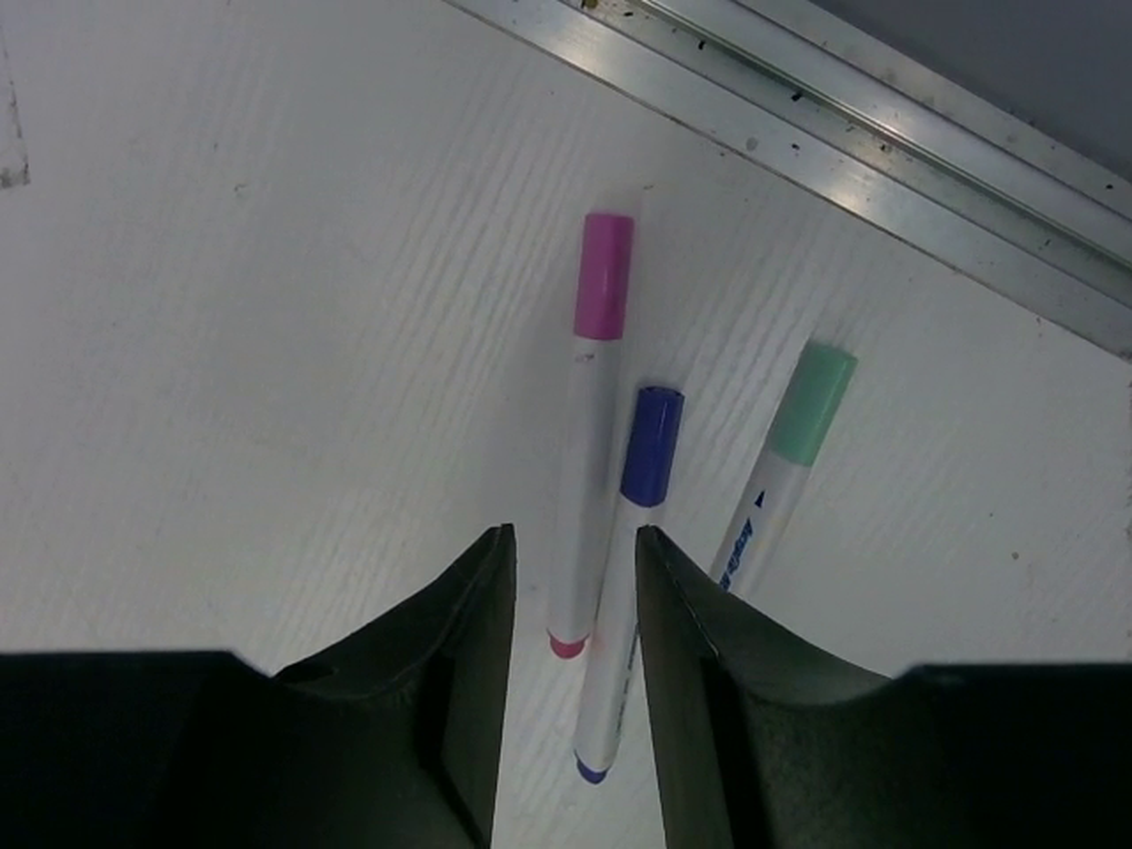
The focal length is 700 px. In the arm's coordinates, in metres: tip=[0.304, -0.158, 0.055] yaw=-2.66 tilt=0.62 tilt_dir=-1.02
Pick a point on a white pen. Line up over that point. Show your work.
White pen: at (650, 451)
Going straight down, the gripper lands at: (583, 460)
Offset right in the picture ≈ 0.018 m
Offset up in the picture ≈ 0.004 m
Picture right, in the arm's axes = (cos(yaw), sin(yaw)) = (cos(-2.66), sin(-2.66)) = (-0.886, -0.463)
Picture up, in the arm's axes = (-sin(yaw), cos(yaw)) = (0.463, -0.886)
Move = offset right · picture right + offset up · picture up = 0.018 · (-0.886, -0.463) + 0.004 · (0.463, -0.886) = (-0.014, -0.012) m
Goal = tip + move = (0.304, -0.158) + (-0.014, -0.012) = (0.290, -0.170) m
Length of the move = √((-0.014)² + (-0.012)²) = 0.018 m
Lined up already (within 0.02 m)? 0.018 < 0.02, so yes
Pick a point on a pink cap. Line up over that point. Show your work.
Pink cap: at (607, 243)
Going straight down, the gripper lands at: (583, 460)
Offset right in the picture ≈ 0.006 m
Offset up in the picture ≈ 0.058 m
Picture right, in the arm's axes = (cos(yaw), sin(yaw)) = (cos(-2.66), sin(-2.66)) = (-0.886, -0.463)
Picture up, in the arm's axes = (-sin(yaw), cos(yaw)) = (0.463, -0.886)
Move = offset right · picture right + offset up · picture up = 0.006 · (-0.886, -0.463) + 0.058 · (0.463, -0.886) = (0.022, -0.054) m
Goal = tip + move = (0.304, -0.158) + (0.022, -0.054) = (0.326, -0.212) m
Length of the move = √(0.022² + (-0.054)²) = 0.058 m
Lined up already (within 0.02 m)? 0.058 ≥ 0.02, so no
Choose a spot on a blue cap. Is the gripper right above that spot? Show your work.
Blue cap: at (658, 411)
Going straight down, the gripper lands at: (583, 460)
Offset right in the picture ≈ 0.020 m
Offset up in the picture ≈ 0.015 m
Picture right, in the arm's axes = (cos(yaw), sin(yaw)) = (cos(-2.66), sin(-2.66)) = (-0.886, -0.463)
Picture up, in the arm's axes = (-sin(yaw), cos(yaw)) = (0.463, -0.886)
Move = offset right · picture right + offset up · picture up = 0.020 · (-0.886, -0.463) + 0.015 · (0.463, -0.886) = (-0.011, -0.023) m
Goal = tip + move = (0.304, -0.158) + (-0.011, -0.023) = (0.293, -0.181) m
Length of the move = √((-0.011)² + (-0.023)²) = 0.025 m
Lined up (within 0.02 m)? 0.025 ≥ 0.02, so no
